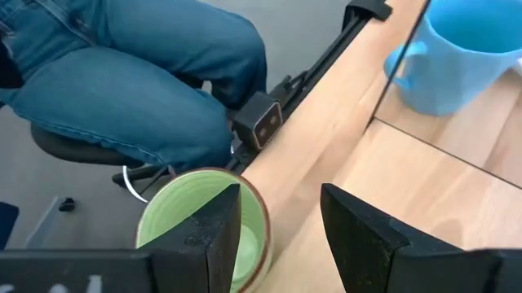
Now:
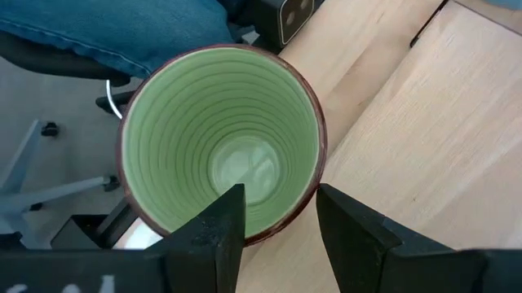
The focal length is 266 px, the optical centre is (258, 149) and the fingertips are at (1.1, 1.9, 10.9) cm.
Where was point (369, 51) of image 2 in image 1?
[327, 151]
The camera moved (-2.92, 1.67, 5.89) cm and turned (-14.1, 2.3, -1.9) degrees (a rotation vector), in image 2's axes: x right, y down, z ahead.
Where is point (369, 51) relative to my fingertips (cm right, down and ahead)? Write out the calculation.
In image 1: (327, 151)
Lens distortion: small
With the camera's turn undone = (327, 151) rotated by (14.1, -2.3, 1.9) degrees = (318, 87)
Disparity in x = 318 - 369 = -51 px
Pixels from centre = 318 - 258 = 60 px
Depth = (focal length * move right - pixels from centre * move ahead) / disparity = (266 * (-2.92) - 60 * 5.89) / (-51) = (-776.72 - 353.4) / (-51) = -1130.12 / (-51) = 22.2 cm
Right of the camera: about 9.4 cm
Down from the camera: about -8.3 cm
Offset = (right, down, depth) - fingertips = (9.4, -8.3, 22.2) - (1.1, 1.9, 10.9) = (8.3, -10.2, 11.3) cm
Is that point where the fingertips would close? no
